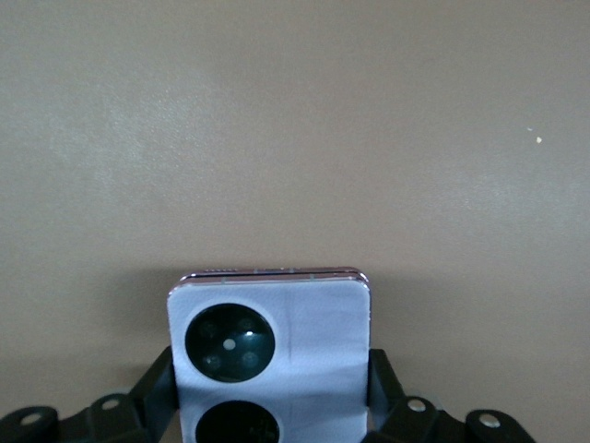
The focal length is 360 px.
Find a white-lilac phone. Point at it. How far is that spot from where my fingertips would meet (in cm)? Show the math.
Where the fingertips would meet: at (275, 360), depth ≈ 16.4 cm
White-lilac phone: at (272, 354), depth ≈ 13.2 cm
Forward = object depth - fingertip depth = 13.2 - 16.4 = -3.2 cm
Right of the fingertips ≈ 0.1 cm
Down from the fingertips ≈ -1.5 cm
Distance = sqrt(forward^2 + right^2 + down^2) = sqrt((-3.2)^2 + 0.1^2 + (-1.5)^2) = 3.5 cm
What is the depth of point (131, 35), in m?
0.164
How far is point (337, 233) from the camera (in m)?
0.184
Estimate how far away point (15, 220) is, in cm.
15.6
